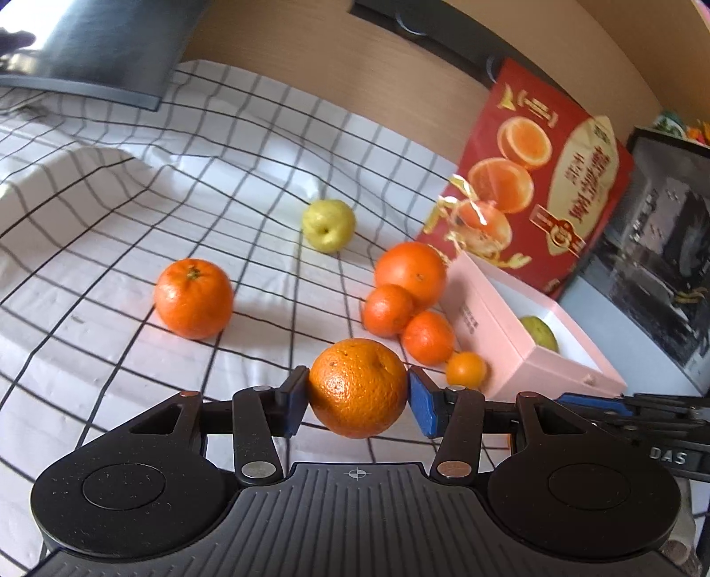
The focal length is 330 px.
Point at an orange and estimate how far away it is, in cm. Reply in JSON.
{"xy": [358, 389], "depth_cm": 12.2}
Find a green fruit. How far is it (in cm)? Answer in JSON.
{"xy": [543, 331], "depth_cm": 32.1}
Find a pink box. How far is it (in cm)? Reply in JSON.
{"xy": [484, 301], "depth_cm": 31.5}
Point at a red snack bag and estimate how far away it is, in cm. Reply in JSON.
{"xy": [541, 179], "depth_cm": 37.8}
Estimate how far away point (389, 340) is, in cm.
27.2
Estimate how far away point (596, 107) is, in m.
0.399
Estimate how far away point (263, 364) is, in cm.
19.0
